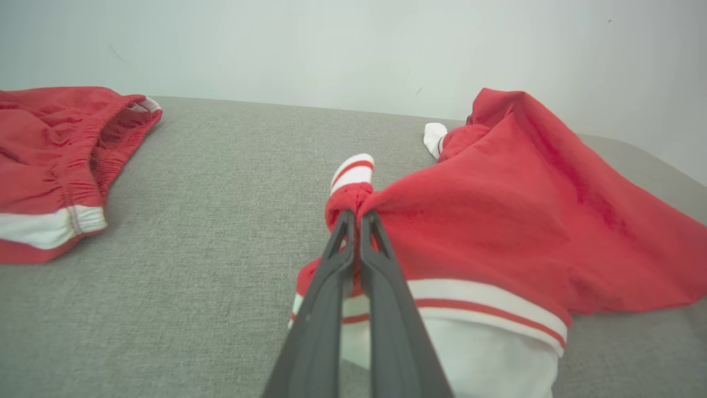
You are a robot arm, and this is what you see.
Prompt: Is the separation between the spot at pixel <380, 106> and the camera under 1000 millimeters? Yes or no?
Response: yes

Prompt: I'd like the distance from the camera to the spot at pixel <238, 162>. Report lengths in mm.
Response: roughly 256 millimeters

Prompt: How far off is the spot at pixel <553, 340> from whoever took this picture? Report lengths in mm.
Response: roughly 127 millimeters

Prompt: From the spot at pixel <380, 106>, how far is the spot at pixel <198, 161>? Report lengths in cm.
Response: roughly 45.2 centimeters

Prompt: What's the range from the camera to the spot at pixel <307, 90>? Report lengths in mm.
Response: roughly 564 millimeters

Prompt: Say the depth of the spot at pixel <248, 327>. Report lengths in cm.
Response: roughly 15.0 centimeters

